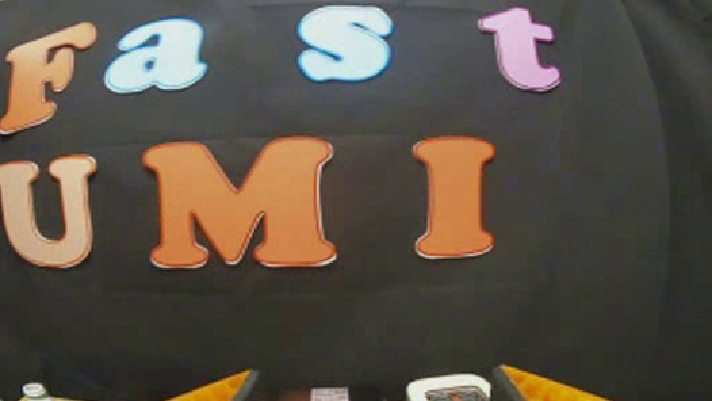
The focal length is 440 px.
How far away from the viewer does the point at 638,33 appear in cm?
99.9

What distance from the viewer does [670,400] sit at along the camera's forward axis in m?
0.85

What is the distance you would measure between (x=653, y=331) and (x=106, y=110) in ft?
4.89

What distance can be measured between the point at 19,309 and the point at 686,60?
185.4 centimetres

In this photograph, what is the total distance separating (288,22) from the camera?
3.046ft

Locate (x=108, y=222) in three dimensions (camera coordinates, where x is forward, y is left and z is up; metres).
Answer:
(0.870, 0.546, -0.049)

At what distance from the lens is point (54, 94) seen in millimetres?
880

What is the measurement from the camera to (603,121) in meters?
0.96

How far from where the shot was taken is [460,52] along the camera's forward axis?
94.8 centimetres

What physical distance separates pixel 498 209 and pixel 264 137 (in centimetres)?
52.7

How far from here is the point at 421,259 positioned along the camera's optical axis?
2.962 ft

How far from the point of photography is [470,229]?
914mm

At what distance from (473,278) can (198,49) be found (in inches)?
33.14

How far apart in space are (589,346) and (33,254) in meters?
1.37

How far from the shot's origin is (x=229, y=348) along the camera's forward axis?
2.846ft

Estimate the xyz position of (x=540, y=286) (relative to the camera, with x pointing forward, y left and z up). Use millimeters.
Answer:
(913, -412, -217)

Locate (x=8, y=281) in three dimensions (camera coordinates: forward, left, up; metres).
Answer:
(0.841, 0.878, -0.213)

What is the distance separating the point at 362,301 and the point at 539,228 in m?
0.43
